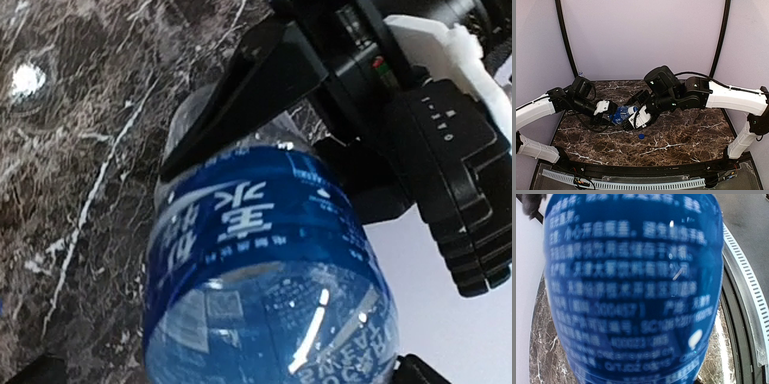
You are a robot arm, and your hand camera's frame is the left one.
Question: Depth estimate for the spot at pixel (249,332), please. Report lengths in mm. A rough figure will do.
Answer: approx. 76 mm

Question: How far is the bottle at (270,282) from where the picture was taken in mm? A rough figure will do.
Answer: approx. 79 mm

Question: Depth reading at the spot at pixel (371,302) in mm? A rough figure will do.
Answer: approx. 80 mm

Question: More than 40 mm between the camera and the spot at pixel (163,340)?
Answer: yes

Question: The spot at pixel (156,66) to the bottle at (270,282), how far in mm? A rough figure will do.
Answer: approx. 372 mm

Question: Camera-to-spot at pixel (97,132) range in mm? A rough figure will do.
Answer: approx. 353 mm

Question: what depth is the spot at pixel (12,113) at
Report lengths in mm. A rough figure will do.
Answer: approx. 280 mm

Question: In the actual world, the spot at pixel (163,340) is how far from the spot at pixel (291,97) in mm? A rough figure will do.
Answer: approx. 86 mm

